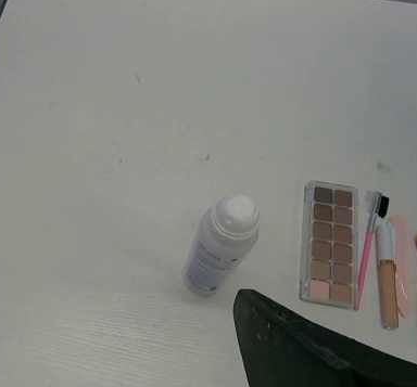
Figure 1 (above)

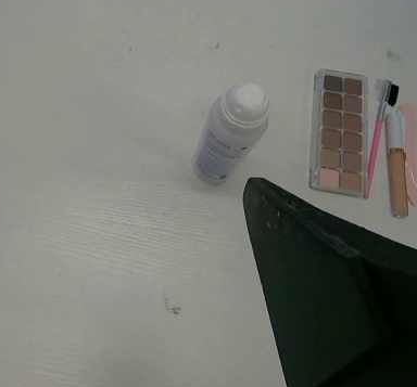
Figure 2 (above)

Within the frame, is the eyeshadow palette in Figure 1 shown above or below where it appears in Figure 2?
Below
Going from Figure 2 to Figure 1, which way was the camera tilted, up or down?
Up
